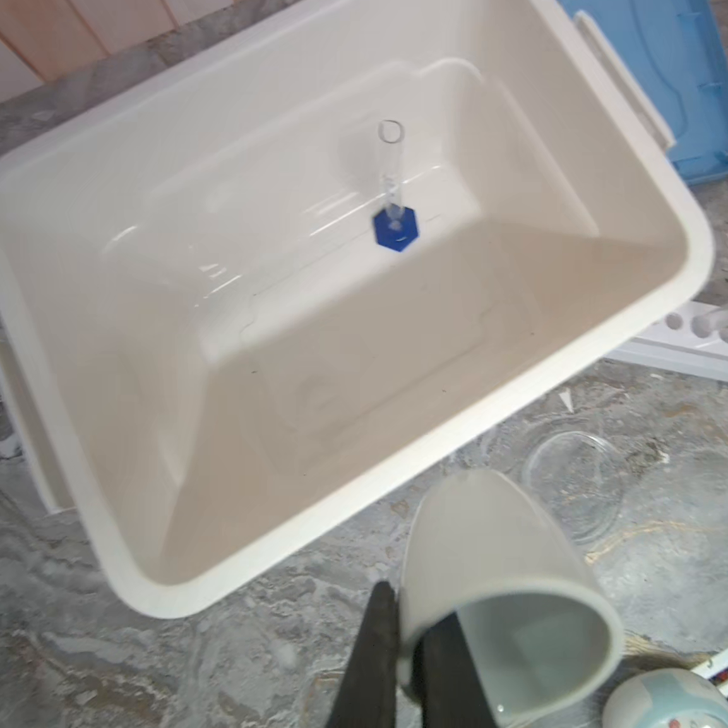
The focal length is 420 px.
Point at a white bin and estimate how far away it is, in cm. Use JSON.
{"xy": [258, 363], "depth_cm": 37.5}
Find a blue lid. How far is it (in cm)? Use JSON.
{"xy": [650, 8], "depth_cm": 42.7}
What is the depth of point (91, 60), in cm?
42.0
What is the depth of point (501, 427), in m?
0.369
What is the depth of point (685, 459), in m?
0.365
